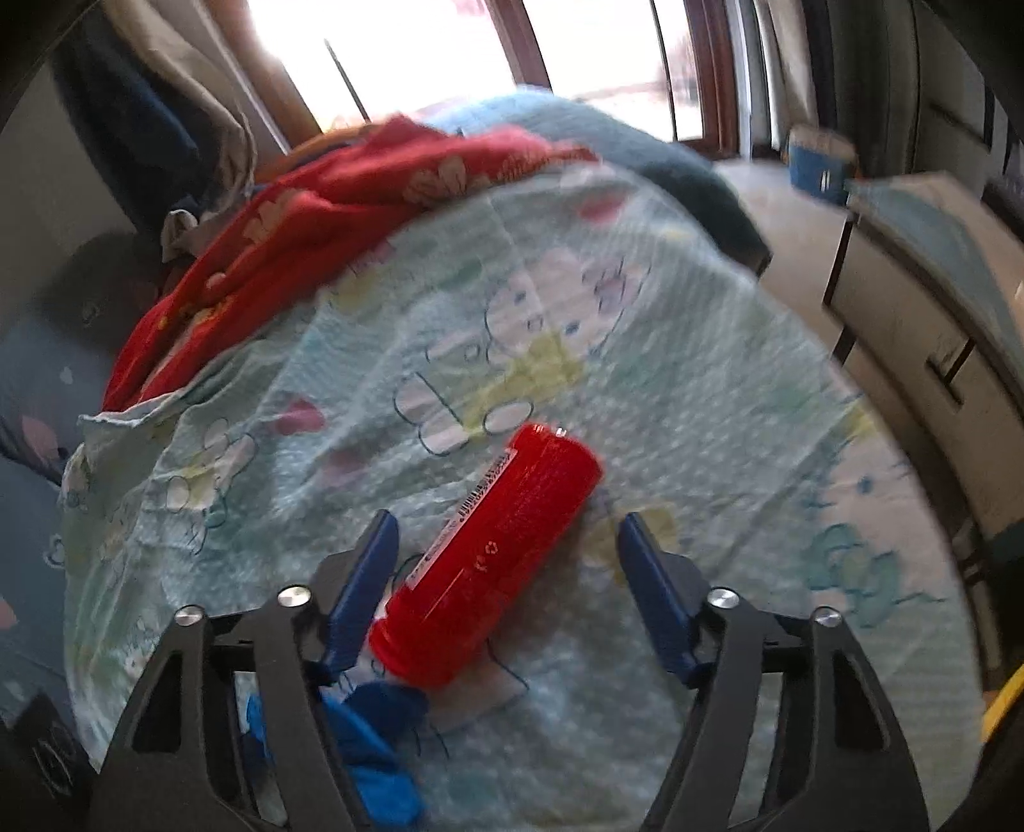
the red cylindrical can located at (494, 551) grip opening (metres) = 0.032
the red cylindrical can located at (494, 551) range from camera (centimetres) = 11.3
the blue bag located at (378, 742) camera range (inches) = 3.4
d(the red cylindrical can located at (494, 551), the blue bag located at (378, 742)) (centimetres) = 7.5
